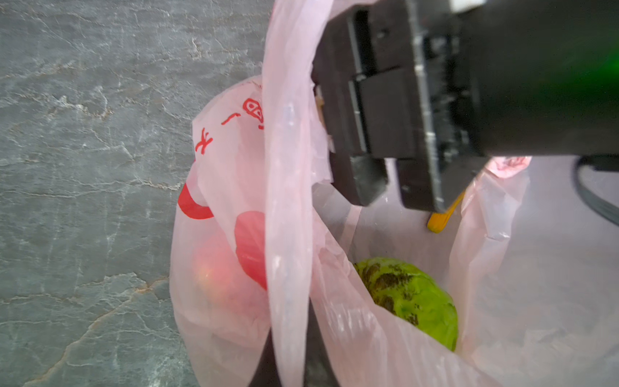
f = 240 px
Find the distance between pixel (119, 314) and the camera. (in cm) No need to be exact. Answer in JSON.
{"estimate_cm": 15}
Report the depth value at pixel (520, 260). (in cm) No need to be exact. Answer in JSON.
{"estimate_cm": 24}
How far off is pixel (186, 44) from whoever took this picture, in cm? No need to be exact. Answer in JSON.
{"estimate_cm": 21}
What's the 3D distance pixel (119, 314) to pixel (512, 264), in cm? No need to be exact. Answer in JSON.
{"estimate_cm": 31}
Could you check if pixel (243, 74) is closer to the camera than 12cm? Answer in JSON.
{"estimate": false}
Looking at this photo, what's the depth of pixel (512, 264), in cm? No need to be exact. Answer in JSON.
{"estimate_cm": 23}
